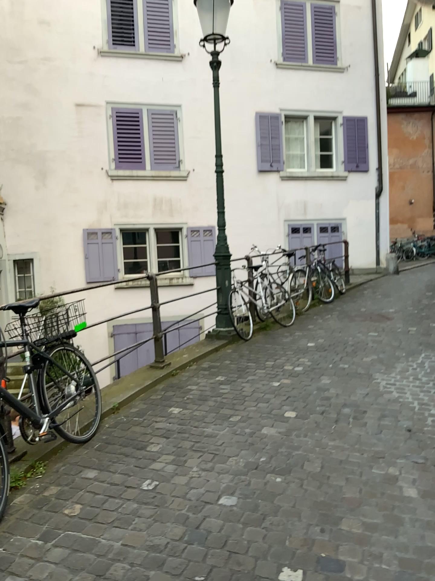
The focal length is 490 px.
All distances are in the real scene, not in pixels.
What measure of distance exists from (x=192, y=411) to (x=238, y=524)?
58.8 inches

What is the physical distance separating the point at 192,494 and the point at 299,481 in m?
0.60

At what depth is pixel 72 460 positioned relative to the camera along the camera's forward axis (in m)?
2.99

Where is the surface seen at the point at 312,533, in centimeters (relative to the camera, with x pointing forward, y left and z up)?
(224, -44, -113)

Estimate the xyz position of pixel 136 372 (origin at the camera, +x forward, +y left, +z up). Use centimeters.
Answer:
(484, 82, -83)

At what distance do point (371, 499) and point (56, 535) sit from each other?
1566 mm

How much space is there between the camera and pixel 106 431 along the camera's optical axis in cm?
342

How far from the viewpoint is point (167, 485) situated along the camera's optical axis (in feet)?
8.81

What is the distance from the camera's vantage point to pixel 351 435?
323 cm

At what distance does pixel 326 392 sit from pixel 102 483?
205cm

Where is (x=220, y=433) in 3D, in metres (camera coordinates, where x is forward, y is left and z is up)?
(3.35, -0.01, -1.00)

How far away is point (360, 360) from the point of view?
4.83 metres

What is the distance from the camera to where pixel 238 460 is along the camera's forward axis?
2.95m

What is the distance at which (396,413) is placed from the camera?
3.56 metres

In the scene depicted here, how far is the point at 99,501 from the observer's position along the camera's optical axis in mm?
2547

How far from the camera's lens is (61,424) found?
11.3 feet
